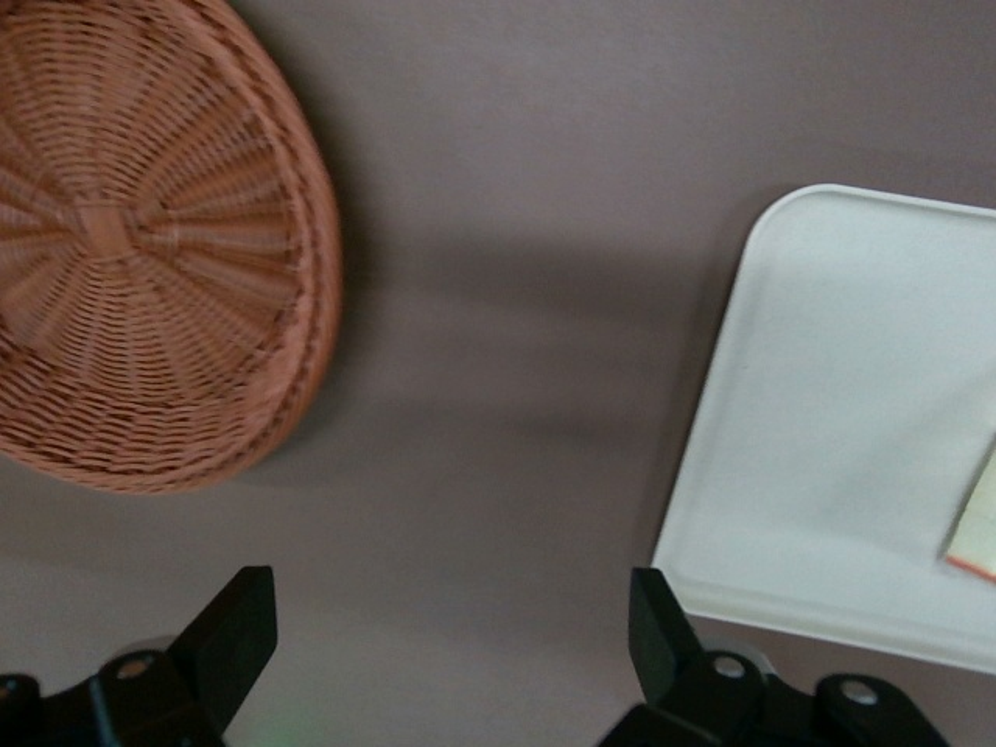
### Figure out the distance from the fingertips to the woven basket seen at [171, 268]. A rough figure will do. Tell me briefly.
27 centimeters away.

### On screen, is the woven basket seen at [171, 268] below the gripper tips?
No.

